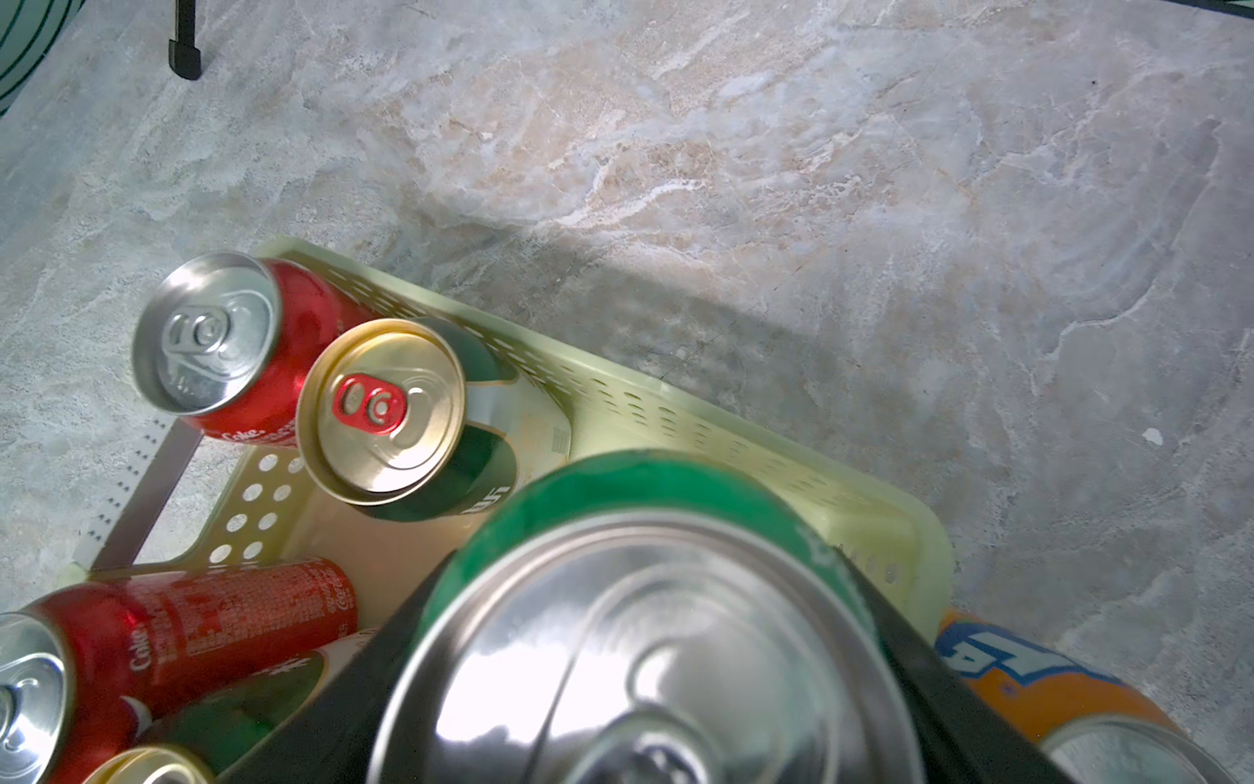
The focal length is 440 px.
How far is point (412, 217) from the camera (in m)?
0.296
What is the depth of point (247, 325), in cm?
14.8
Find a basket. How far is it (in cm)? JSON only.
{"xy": [276, 518], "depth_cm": 23.4}
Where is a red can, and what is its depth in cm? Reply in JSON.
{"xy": [241, 319], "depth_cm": 14.9}
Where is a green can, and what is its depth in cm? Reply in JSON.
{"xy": [428, 428], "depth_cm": 13.5}
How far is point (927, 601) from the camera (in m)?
0.138
